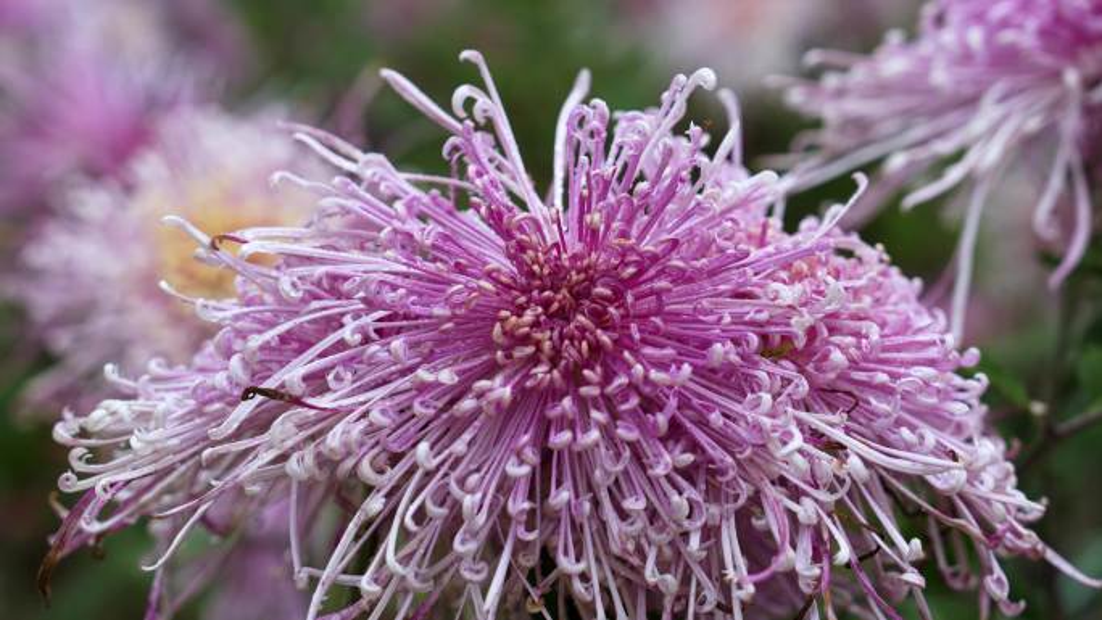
Between the blurred background flower seen at 144,252 and the flower center seen at 558,314, the one lying at greater depth is the blurred background flower.
Width-wise, the flower center seen at 558,314 comes in at 2 cm.
